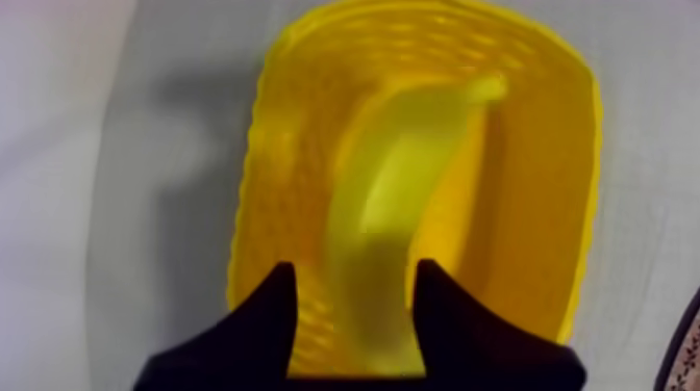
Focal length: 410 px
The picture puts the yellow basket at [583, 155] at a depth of 0.194m.
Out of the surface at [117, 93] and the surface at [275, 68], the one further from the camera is the surface at [117, 93].
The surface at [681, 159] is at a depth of 0.278m.
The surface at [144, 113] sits 0.336m from the camera.
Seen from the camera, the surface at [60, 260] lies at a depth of 0.324m.
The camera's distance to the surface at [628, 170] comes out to 0.287m.
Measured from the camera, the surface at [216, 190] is 0.326m away.
